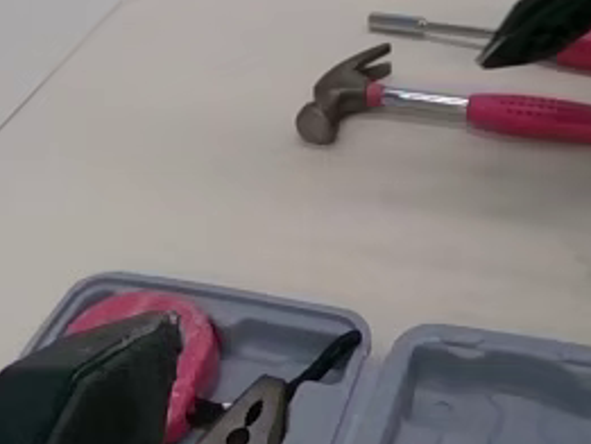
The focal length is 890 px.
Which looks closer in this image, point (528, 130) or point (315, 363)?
point (315, 363)

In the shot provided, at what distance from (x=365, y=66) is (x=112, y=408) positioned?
389 millimetres

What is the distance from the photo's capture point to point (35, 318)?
1.185ft

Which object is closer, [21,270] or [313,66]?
[21,270]

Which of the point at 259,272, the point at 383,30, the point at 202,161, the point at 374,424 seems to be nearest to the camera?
the point at 374,424

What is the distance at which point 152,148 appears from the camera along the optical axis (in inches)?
17.36

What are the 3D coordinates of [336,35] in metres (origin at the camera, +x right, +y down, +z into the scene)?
(0.024, -0.103, 0.499)

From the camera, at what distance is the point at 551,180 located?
0.385 m

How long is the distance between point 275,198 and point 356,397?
0.423ft

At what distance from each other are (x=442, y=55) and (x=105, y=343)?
1.338 ft

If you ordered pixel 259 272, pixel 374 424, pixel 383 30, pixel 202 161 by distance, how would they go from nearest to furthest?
pixel 374 424 → pixel 259 272 → pixel 202 161 → pixel 383 30

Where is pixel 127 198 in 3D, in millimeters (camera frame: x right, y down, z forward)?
(-73, -10, 413)

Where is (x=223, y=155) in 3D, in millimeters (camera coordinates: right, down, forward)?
(-32, -31, 428)

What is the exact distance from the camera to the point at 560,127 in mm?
399

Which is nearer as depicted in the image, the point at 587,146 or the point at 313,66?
the point at 587,146

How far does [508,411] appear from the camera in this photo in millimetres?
288

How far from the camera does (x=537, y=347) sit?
28.8cm

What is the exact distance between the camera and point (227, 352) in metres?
0.328

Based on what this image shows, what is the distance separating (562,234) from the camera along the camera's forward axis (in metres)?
0.358

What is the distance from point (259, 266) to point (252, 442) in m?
0.095

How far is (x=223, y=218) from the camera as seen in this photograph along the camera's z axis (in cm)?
39.2

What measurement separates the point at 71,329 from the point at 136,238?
6.8 centimetres
